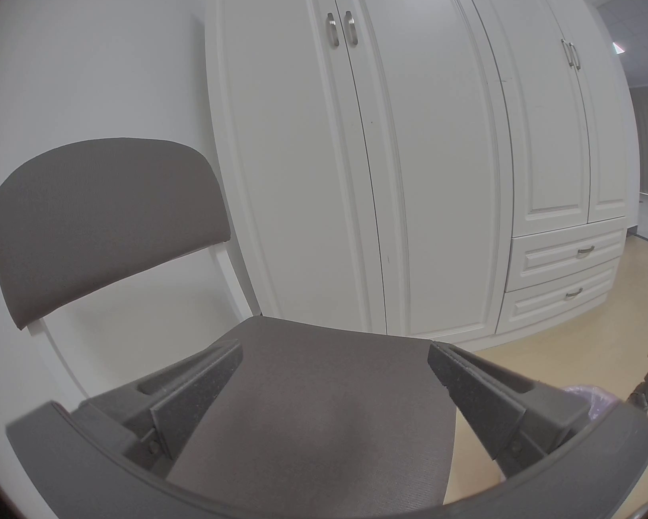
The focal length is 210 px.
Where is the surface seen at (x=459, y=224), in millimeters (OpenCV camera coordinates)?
(356, -89, 471)

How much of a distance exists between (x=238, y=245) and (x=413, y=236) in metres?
0.523

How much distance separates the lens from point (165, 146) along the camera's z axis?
262mm

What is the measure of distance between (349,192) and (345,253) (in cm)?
16.1

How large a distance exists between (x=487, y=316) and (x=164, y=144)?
37.34 inches

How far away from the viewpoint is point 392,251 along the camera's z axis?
1.730 feet

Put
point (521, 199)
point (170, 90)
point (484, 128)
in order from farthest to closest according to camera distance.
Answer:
point (170, 90)
point (521, 199)
point (484, 128)

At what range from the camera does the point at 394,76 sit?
36.0 centimetres

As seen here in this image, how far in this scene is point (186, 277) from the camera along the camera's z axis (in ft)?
2.005

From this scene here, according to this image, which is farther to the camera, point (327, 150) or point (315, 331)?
point (327, 150)

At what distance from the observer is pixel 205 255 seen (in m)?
0.686

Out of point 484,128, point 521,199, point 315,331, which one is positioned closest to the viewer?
point 315,331

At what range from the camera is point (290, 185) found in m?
0.500

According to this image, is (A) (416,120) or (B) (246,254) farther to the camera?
(B) (246,254)

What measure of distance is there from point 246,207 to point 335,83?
0.393 metres

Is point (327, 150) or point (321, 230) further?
point (321, 230)

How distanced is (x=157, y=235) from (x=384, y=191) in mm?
467

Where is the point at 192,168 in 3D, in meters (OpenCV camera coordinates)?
(-0.230, -0.154, 0.303)

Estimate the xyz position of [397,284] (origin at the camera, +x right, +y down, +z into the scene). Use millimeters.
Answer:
(207, 72, 561)

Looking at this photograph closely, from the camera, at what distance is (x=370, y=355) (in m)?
0.250

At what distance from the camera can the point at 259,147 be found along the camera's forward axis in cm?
47.3

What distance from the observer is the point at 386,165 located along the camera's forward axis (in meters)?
0.447

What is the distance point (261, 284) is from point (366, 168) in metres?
0.447
